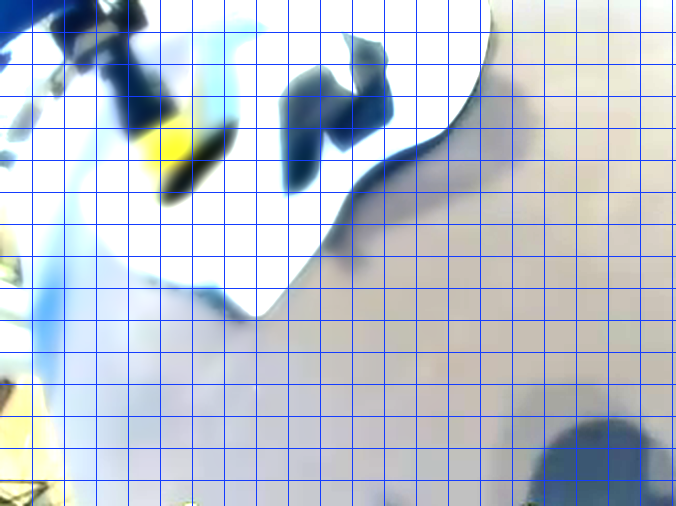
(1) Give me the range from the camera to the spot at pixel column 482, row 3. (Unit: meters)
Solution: 0.242 meters
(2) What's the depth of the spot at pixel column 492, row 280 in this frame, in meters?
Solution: 0.210 meters
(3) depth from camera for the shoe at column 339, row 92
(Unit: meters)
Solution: 0.212 meters
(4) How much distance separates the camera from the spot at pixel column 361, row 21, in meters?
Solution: 0.211 meters
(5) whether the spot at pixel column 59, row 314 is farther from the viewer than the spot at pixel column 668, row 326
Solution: yes
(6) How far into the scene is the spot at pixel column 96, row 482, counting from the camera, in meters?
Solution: 0.297 meters
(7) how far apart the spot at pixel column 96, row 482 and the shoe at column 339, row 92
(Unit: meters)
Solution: 0.352 meters
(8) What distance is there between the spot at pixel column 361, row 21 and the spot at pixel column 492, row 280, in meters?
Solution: 0.153 meters
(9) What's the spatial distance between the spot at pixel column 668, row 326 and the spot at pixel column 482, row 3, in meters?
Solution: 0.221 meters
